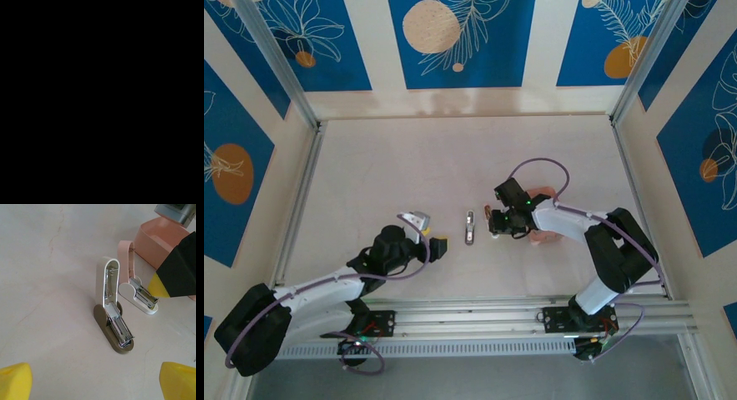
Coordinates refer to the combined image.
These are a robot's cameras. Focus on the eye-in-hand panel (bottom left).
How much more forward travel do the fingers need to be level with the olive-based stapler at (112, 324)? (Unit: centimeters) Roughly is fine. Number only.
10
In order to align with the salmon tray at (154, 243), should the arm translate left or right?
right
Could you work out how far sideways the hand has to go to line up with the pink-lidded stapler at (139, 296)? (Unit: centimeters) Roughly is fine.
right: 6
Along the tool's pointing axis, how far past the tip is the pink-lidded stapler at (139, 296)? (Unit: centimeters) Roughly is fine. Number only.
16
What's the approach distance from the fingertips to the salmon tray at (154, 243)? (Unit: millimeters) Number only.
248
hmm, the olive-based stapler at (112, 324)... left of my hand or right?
right
